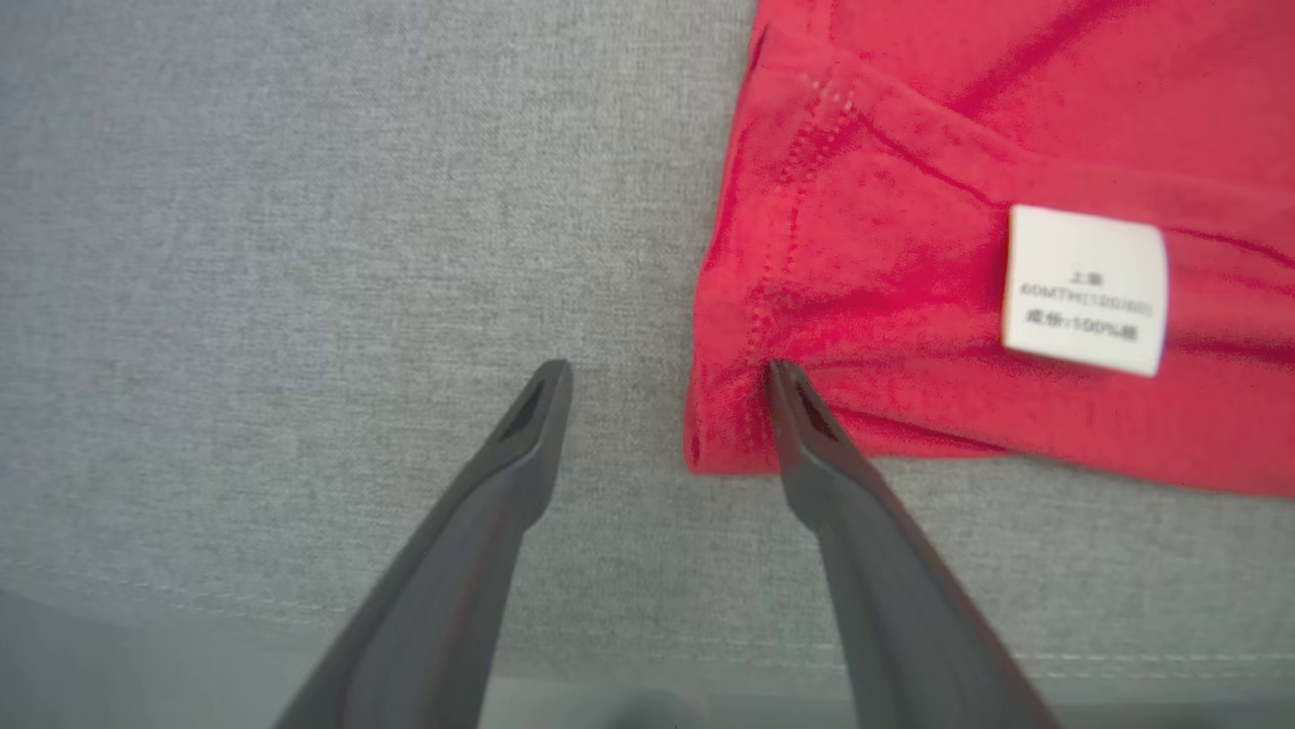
Could you tell me whether the white label @ (1085, 289) would fit into a gap 1 cm wide? Reply YES or NO. -> NO.
I'd like the distance from the camera to the white label @ (1085, 289). [centimeters] -> Approx. 9.2 cm.
